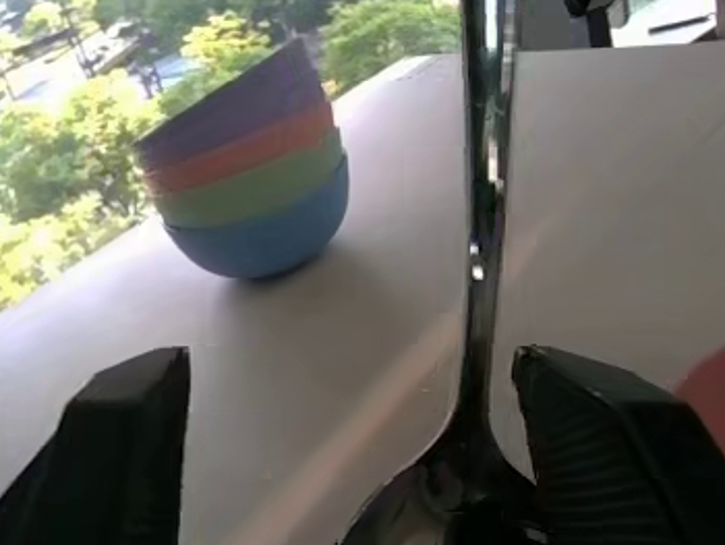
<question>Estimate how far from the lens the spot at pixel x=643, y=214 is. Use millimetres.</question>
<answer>~458 mm</answer>
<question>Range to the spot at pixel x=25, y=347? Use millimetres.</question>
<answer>~495 mm</answer>
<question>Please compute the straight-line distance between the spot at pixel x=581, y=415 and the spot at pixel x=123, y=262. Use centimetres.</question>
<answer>~51 cm</answer>
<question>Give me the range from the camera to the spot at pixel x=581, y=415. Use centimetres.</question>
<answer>~9 cm</answer>
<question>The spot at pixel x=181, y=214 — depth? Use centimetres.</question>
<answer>~48 cm</answer>
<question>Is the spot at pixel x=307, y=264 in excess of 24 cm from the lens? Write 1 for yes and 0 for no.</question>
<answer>1</answer>
